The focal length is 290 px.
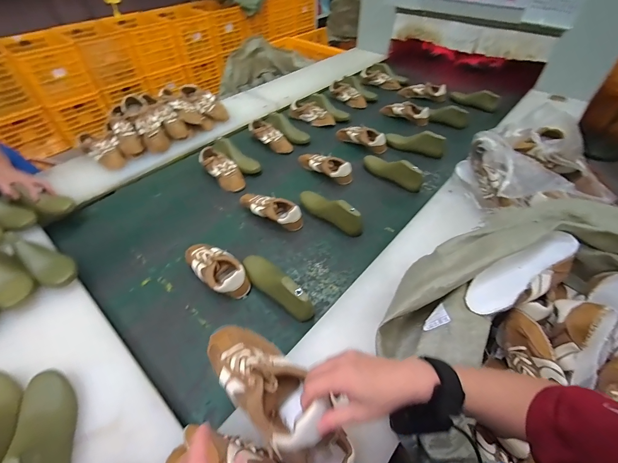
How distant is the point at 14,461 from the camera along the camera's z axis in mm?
413

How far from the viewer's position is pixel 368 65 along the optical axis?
1.727 meters

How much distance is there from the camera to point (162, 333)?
0.683 meters

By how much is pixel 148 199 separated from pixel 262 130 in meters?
0.514

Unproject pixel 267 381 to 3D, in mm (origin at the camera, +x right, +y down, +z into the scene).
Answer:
(-52, 188, 370)

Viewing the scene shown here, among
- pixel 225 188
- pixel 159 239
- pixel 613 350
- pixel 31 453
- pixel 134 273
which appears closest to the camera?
pixel 31 453

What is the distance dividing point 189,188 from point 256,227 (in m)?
0.317

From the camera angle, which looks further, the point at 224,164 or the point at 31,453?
the point at 224,164

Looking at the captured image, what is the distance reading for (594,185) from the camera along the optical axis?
72.7cm

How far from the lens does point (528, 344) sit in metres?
0.532

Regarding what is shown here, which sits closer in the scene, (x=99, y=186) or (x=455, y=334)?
(x=455, y=334)

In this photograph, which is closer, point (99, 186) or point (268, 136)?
point (99, 186)

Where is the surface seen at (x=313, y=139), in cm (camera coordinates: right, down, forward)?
(1.8, -41.7, 133.8)

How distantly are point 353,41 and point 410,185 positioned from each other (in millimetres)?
1828

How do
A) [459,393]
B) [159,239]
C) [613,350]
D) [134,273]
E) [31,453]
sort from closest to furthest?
[459,393] < [31,453] < [613,350] < [134,273] < [159,239]

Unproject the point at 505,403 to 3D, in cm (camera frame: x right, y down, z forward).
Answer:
(21.2, 18.6, 31.8)

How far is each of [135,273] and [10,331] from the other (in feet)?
0.858

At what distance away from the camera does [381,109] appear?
1418 millimetres

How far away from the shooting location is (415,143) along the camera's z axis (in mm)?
1157

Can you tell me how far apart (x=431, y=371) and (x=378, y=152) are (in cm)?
97.3

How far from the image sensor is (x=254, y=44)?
199.5 centimetres

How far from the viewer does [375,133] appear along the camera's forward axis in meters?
1.214

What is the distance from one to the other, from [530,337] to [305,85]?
4.684 feet
